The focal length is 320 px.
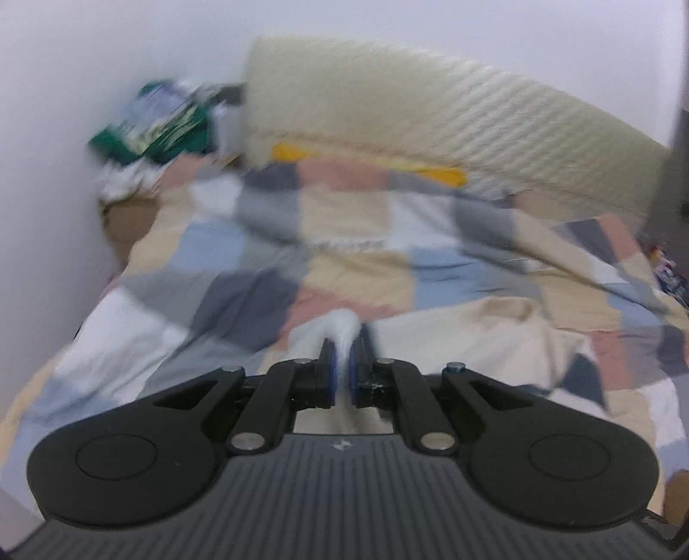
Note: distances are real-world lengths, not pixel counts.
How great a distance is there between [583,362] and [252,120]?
1.204m

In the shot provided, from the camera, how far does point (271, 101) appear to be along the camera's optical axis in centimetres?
100.7

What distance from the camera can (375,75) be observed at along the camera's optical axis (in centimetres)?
93.0

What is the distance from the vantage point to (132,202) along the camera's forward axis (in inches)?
35.57

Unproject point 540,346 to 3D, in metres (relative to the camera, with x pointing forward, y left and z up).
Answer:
(0.532, -0.380, -0.147)

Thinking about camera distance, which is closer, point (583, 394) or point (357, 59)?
point (583, 394)

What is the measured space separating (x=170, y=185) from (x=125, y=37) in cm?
68.0

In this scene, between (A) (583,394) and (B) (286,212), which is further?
(B) (286,212)

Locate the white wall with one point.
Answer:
[52,151]

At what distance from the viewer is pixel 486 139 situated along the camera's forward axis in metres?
0.987

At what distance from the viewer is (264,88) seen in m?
0.981

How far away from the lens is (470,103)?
93.3 centimetres

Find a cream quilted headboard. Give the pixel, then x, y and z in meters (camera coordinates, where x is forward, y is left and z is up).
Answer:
(431,99), at (0.950, -0.292, 0.573)

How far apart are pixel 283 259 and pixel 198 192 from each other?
34.7 centimetres

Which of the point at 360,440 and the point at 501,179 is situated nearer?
the point at 360,440

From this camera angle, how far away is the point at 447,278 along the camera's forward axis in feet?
2.332

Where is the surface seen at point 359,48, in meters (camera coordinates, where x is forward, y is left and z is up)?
(0.885, -0.051, 0.735)

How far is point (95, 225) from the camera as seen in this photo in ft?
3.031

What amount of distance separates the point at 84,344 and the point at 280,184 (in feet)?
2.015
